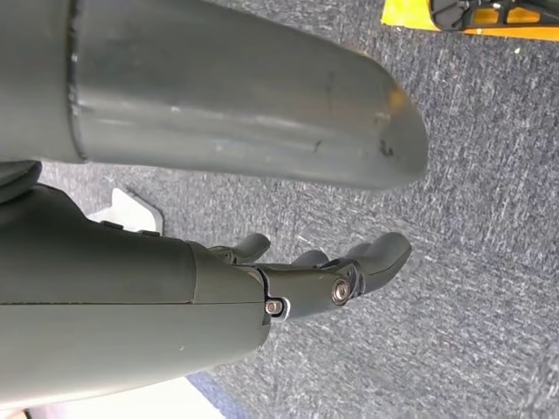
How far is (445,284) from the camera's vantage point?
0.656m

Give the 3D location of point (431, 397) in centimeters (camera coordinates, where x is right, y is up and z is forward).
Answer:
(30.2, -37.3, 71.6)

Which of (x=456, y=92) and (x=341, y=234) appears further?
(x=341, y=234)

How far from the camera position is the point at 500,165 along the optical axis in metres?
0.557

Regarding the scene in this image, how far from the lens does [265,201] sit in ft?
3.035

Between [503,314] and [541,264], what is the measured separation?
10.8 cm

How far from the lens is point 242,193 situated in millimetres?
976

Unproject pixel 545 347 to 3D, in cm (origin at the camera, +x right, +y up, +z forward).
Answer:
(42.1, -22.0, 56.1)

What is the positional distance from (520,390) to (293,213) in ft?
1.798

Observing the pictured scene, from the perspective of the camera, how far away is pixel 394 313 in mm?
741

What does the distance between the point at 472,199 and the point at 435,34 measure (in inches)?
10.72

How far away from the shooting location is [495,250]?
58.5 cm

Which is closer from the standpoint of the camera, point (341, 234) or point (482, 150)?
point (482, 150)

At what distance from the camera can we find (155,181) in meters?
1.260

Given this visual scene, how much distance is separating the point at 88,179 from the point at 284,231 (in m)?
1.083

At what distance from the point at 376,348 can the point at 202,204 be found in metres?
0.618

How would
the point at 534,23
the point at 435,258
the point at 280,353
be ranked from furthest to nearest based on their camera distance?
1. the point at 280,353
2. the point at 435,258
3. the point at 534,23

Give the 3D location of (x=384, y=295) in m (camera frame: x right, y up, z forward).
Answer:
(0.214, -0.174, 0.747)

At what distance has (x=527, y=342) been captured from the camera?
22.72 inches

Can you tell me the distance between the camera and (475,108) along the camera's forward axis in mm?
566

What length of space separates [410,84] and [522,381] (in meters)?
0.535

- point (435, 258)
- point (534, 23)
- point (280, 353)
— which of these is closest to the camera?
point (534, 23)
